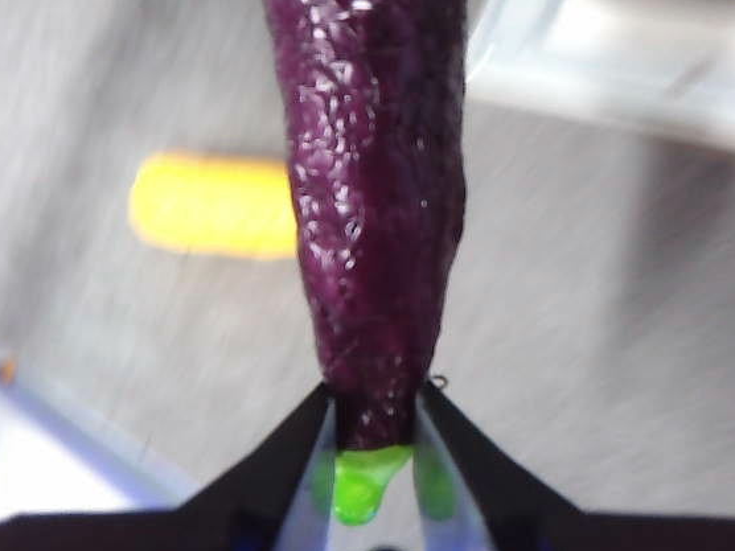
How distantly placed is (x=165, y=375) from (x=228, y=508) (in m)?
0.288

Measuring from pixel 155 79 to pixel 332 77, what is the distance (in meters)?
0.329

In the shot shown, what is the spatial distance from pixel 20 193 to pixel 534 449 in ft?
1.289

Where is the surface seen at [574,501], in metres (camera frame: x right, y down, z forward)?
(0.083, 0.091, 0.238)

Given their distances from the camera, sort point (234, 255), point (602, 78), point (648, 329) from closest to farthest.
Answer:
1. point (648, 329)
2. point (602, 78)
3. point (234, 255)

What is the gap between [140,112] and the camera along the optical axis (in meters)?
0.387

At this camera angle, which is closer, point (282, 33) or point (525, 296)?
point (282, 33)

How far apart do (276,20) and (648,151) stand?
19.2 centimetres

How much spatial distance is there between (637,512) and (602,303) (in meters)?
0.081

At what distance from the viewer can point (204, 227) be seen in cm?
29.8

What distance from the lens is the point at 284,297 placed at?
316mm

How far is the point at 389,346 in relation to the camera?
0.114 metres

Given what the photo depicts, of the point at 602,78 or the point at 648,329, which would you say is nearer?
the point at 648,329

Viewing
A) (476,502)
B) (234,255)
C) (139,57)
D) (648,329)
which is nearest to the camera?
(476,502)

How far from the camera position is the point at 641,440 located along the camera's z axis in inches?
9.01

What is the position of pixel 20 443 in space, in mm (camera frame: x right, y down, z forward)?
(-230, 111, 400)

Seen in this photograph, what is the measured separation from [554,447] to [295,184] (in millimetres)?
184

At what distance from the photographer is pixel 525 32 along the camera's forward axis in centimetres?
27.2

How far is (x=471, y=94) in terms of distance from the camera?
11.06 inches

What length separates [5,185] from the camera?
1.462 feet

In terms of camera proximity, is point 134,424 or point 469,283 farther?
point 134,424

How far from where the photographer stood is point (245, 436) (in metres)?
0.317

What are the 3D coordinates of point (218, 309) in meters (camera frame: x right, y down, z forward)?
(-0.084, 0.019, 0.336)
